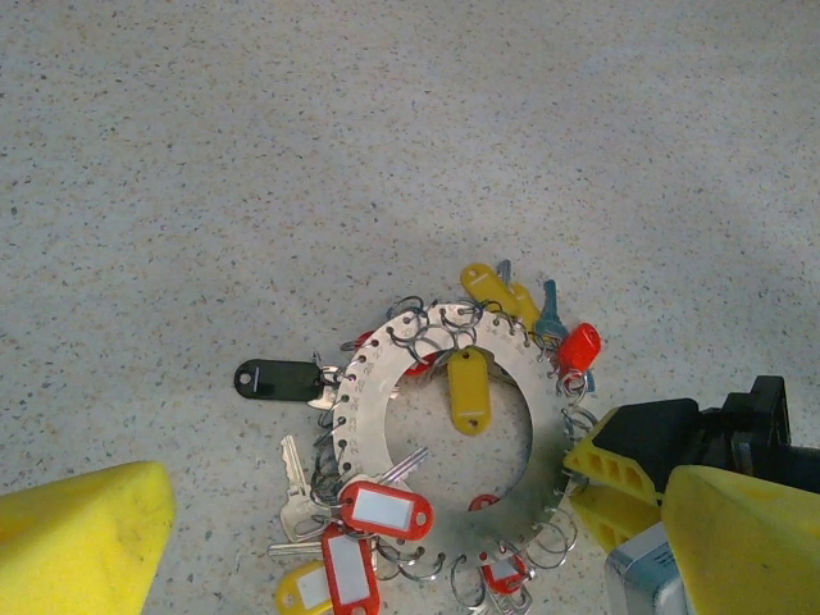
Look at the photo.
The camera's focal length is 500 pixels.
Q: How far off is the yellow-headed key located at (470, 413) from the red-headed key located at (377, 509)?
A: 2.9 in
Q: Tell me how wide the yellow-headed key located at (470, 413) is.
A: 0.9 in
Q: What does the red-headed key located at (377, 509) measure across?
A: 0.9 in
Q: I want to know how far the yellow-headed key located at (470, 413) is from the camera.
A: 11.0 in
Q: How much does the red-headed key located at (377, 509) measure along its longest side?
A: 1.8 in
